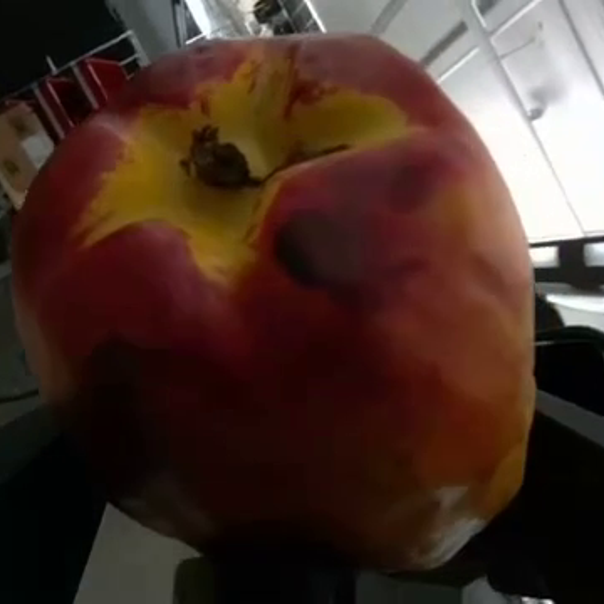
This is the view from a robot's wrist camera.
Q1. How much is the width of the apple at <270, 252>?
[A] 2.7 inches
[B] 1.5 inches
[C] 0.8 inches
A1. [A] 2.7 inches

